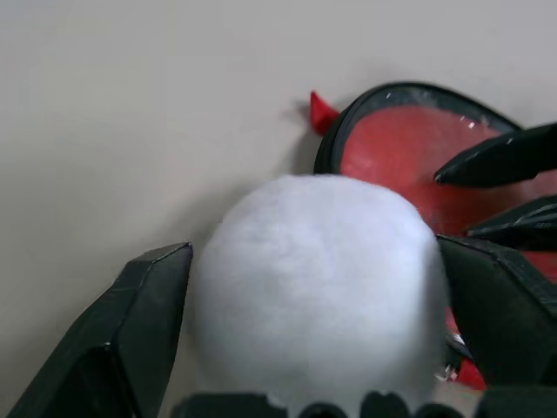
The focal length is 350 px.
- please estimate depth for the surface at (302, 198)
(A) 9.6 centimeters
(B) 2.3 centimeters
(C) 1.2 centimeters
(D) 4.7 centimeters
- (A)
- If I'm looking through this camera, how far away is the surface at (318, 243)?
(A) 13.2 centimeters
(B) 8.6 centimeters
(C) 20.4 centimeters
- (B)
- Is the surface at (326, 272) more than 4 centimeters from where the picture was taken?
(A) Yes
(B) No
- (A)
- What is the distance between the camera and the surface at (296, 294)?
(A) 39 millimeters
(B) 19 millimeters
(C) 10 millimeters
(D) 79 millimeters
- (D)
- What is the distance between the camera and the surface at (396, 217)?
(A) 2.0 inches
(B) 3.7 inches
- (B)
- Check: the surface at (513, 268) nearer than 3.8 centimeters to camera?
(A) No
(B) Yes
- (A)
